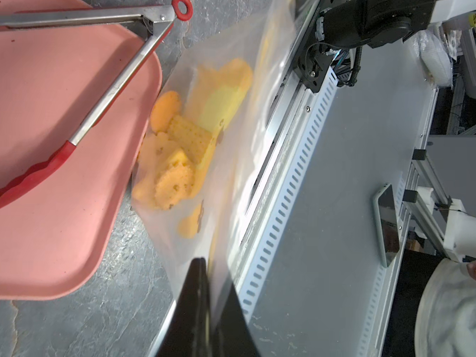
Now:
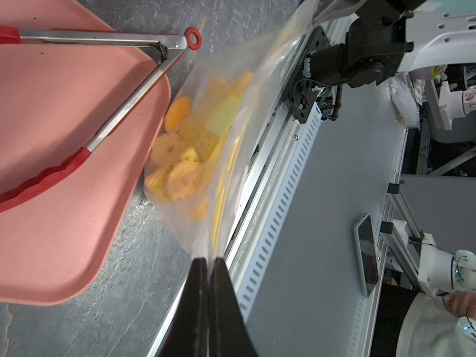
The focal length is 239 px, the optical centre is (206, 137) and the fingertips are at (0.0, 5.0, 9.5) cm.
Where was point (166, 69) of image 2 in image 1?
[153, 46]
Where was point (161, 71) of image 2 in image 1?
[148, 49]
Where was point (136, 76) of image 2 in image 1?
[122, 56]
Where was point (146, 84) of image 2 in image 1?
[131, 65]
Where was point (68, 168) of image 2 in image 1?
[53, 164]
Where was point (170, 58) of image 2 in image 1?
[156, 33]
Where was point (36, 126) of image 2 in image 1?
[16, 122]
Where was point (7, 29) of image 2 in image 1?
out of view
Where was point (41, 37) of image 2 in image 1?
[5, 23]
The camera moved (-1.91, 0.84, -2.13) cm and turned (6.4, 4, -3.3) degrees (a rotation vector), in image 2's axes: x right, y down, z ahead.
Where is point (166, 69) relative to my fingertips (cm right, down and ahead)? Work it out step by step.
In image 1: (153, 46)
Lens distortion: small
Corrected for the turn = (153, 46) rotated by (-6.4, -4, 3.3) degrees = (142, 71)
Parallax in x = 142 - 166 = -24 px
Pixels from centre = 142 - 206 = -64 px
Depth = (focal length * move right - pixels from centre * move ahead) / parallax = (239 * (-1.91) - (-64) * (-2.13)) / (-24) = (-456.49 - 136.32) / (-24) = -592.81 / (-24) = 24.7 cm
Right of the camera ≈ -4.2 cm
Down from the camera ≈ -6.6 cm
Offset = (right, down, depth) - fingertips = (-4.2, -6.6, 24.7) - (0.0, 5.0, 9.5) = (-4.2, -11.6, 15.2) cm
Would the fingertips close on that exact spot? no
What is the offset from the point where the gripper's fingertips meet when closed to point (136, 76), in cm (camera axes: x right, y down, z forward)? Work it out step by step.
In image 1: (122, 56)
Lens distortion: small
Corrected for the turn = (122, 56) rotated by (-6.4, -4, 3.3) degrees = (110, 78)
Parallax in x = 110 - 136 = -26 px
Pixels from centre = 110 - 206 = -96 px
Depth = (focal length * move right - pixels from centre * move ahead) / parallax = (239 * (-1.91) - (-96) * (-2.13)) / (-26) = (-456.49 - 204.48) / (-26) = -660.97 / (-26) = 25.4 cm
Right of the camera ≈ -7.4 cm
Down from the camera ≈ -6.1 cm
Offset = (right, down, depth) - fingertips = (-7.4, -6.1, 25.4) - (0.0, 5.0, 9.5) = (-7.4, -11.1, 15.9) cm
Would the fingertips close on that exact spot? no
